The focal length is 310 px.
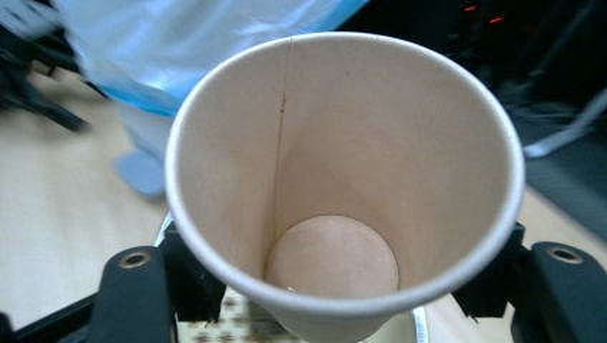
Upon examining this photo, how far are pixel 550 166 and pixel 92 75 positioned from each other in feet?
5.898

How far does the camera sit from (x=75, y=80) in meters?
0.452

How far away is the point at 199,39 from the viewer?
0.185m

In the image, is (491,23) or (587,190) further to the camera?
(491,23)

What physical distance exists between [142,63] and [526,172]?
165.0 centimetres

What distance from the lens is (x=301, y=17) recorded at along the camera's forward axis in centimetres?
19.5

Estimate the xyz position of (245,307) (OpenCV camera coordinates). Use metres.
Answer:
(-0.033, 0.079, 0.178)

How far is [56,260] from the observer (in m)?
0.284

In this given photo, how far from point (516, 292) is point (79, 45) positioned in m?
0.269

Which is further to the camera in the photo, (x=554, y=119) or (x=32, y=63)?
(x=554, y=119)

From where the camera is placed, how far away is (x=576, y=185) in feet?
4.558

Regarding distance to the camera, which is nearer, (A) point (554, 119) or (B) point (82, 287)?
(B) point (82, 287)

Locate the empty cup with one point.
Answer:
(344,179)

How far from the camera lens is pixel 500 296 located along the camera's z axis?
0.238 feet

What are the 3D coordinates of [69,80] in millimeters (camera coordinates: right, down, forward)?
(-341, -132, 450)

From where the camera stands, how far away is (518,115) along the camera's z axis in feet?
5.547

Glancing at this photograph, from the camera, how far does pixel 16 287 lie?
265 millimetres

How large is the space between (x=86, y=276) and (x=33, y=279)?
0.042 meters
